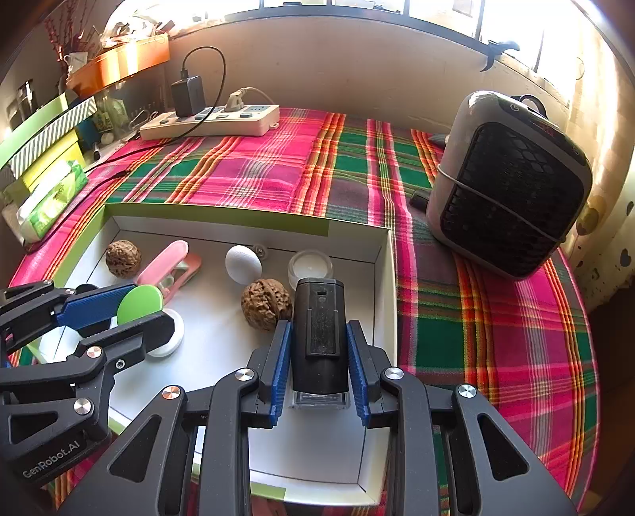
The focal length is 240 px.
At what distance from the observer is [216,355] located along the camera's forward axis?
0.416 feet

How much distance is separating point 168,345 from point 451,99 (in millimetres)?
537

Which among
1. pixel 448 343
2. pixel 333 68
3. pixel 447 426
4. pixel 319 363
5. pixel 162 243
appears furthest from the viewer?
pixel 333 68

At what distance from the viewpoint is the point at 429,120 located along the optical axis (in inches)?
14.85

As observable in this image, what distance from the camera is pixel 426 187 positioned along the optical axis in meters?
0.24

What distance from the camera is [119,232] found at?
0.18m

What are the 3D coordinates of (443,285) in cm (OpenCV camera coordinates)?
(9.5, 1.5, 16.4)

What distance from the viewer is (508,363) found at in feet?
0.41

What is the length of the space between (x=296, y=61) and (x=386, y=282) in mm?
467

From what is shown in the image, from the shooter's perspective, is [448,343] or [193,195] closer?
[448,343]

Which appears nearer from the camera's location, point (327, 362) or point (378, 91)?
point (327, 362)

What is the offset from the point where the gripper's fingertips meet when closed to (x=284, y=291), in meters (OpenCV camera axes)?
(-0.018, -0.022, 0.004)

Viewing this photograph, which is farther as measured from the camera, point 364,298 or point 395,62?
point 395,62

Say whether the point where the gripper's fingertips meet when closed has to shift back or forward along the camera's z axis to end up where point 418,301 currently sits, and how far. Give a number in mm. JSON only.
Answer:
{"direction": "forward", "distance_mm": 26}

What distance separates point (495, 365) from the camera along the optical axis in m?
0.13

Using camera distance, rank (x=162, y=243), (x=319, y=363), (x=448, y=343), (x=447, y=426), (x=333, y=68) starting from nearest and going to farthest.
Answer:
1. (x=447, y=426)
2. (x=319, y=363)
3. (x=448, y=343)
4. (x=162, y=243)
5. (x=333, y=68)

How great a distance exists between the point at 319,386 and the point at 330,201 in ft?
0.53

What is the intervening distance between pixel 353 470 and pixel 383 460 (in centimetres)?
3.6

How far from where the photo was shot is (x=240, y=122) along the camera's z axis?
283 millimetres

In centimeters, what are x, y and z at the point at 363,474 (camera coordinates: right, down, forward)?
(2.5, 10.6, 9.0)

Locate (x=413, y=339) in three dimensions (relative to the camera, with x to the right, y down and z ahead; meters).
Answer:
(0.061, 0.046, 0.139)

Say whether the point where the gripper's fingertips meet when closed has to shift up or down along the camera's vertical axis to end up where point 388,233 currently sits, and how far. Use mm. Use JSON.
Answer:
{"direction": "up", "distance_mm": 56}

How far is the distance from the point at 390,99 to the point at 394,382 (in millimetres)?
478

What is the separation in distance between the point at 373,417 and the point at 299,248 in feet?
0.40

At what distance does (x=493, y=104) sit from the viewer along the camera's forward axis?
3.71 inches

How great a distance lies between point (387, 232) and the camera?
14.2 centimetres

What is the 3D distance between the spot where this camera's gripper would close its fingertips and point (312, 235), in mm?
62
